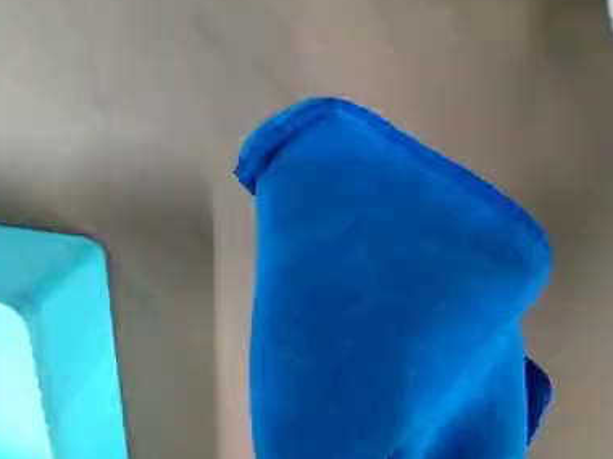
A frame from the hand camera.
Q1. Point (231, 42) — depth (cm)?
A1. It's roughly 33.9 centimetres from the lens.

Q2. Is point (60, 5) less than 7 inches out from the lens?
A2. No

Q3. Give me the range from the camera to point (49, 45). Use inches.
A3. Estimated at 14.2 inches.

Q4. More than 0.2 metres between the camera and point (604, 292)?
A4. Yes

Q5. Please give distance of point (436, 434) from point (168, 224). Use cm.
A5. It comes to 28.0 centimetres.

